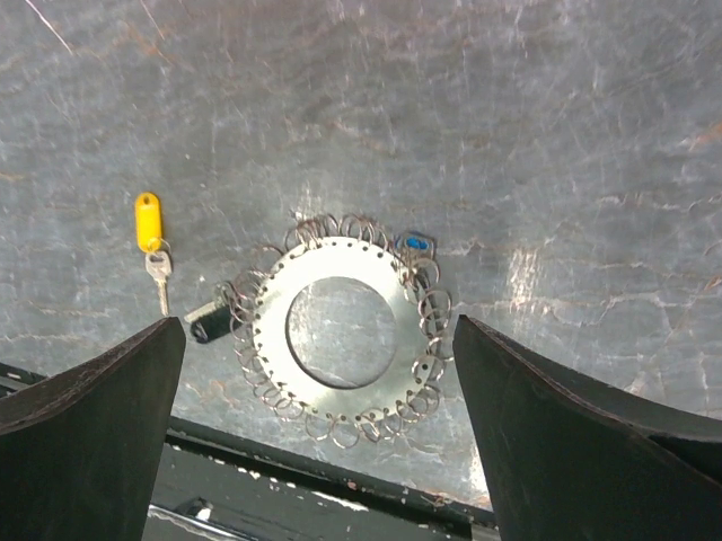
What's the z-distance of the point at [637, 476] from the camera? ~0.066 m
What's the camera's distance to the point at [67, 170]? ~0.398 m
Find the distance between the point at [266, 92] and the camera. ~0.351 m
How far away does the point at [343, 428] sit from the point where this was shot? ~0.370 m
